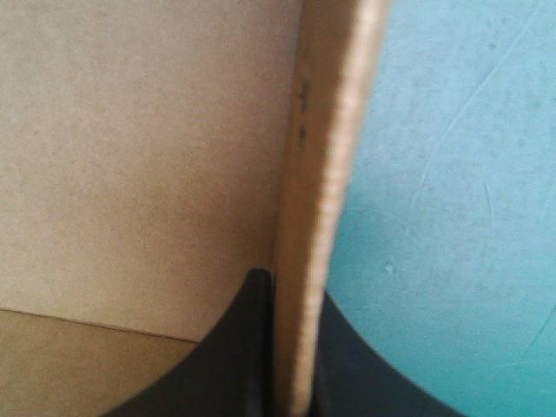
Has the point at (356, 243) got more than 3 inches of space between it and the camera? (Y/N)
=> Y
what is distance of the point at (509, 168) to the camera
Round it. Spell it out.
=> six inches
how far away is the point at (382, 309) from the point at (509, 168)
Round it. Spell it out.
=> three inches
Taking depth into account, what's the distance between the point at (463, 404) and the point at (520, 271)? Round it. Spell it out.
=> two inches
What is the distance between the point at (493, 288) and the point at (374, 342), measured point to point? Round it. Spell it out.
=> two inches
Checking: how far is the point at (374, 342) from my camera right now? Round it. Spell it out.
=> seven inches
